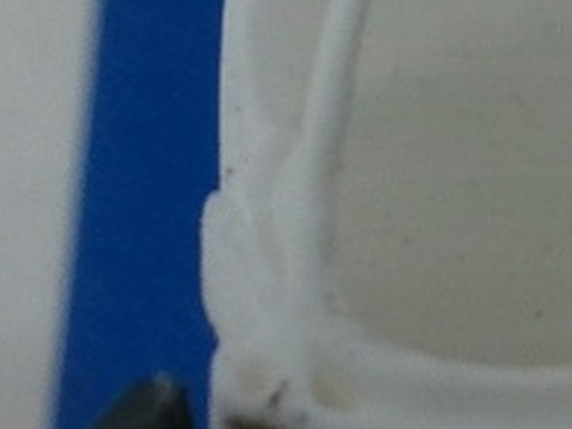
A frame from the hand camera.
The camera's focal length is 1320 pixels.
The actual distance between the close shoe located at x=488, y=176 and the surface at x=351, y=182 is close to 1.2 cm.
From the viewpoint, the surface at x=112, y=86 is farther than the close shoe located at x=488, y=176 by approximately 7.5 cm.
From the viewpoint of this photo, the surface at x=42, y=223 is 19.5 cm away.
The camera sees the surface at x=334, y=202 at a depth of 11.8 cm.
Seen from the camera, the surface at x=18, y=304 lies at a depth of 19.4 cm.
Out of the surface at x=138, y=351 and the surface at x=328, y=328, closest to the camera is the surface at x=328, y=328.
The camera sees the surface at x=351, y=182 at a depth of 11.8 cm.
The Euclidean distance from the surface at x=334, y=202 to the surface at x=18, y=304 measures 8.8 cm.
